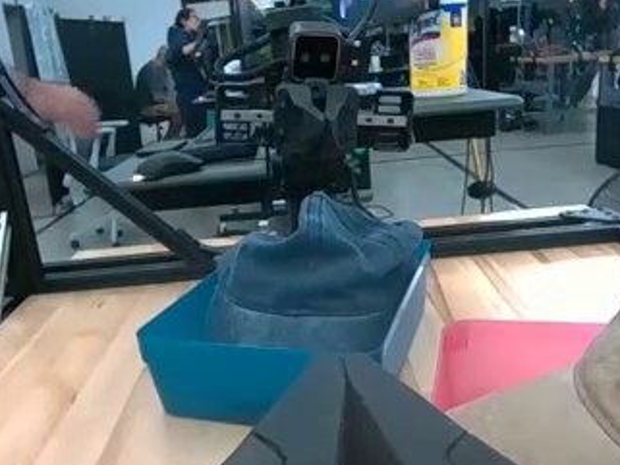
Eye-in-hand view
[request] Out of pixel (201, 193) and pixel (356, 317), which is closer in?
[reply] pixel (356, 317)
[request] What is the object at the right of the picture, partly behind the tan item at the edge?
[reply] It is a pink bin.
[request] For pixel (603, 37) and the container at (437, 41), which is farther from the camera?
[reply] pixel (603, 37)
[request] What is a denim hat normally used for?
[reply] Wearing on the head
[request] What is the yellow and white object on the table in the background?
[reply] It is a tub of disinfecting wipes.
